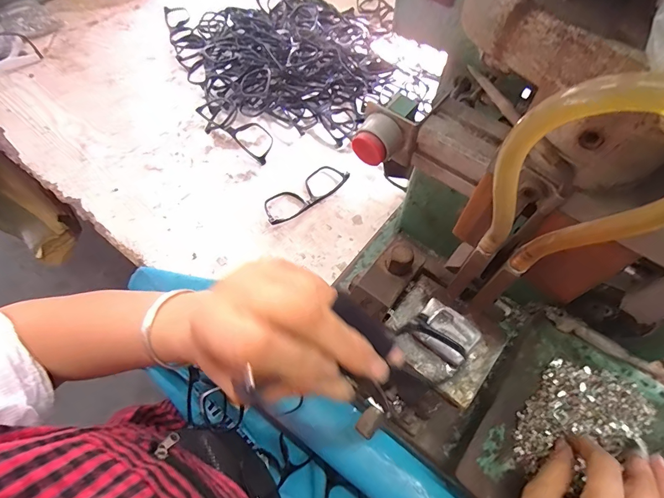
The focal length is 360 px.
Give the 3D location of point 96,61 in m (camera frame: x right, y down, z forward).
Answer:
(-0.492, -0.391, 0.754)

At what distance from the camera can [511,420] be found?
35.0 centimetres

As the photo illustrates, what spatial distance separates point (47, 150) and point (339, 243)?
544 mm

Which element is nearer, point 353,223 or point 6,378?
point 6,378

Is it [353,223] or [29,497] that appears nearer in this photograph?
[29,497]

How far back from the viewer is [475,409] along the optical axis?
377 mm

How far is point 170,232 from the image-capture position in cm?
55.4

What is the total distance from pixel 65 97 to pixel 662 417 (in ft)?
3.371

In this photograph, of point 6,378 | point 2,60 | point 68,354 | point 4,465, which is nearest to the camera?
point 4,465

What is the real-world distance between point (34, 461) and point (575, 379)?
0.447m

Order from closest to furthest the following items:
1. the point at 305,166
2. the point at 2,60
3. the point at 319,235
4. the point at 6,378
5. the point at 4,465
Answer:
the point at 4,465, the point at 6,378, the point at 319,235, the point at 305,166, the point at 2,60

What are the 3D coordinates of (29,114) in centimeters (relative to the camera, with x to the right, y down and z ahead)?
(-56.3, -25.0, 67.4)

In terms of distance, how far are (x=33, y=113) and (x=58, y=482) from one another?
72.7 centimetres

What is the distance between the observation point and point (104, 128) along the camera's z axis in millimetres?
666

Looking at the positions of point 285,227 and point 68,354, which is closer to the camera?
point 68,354

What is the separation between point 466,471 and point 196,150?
607 mm

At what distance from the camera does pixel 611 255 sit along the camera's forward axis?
0.490 feet

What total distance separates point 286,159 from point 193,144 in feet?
0.576

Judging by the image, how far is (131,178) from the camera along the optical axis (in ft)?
1.997

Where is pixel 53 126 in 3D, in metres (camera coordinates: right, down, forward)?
(-0.508, -0.224, 0.660)

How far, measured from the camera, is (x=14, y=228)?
0.965 metres

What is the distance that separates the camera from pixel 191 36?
769mm

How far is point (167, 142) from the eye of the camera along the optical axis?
0.644 metres
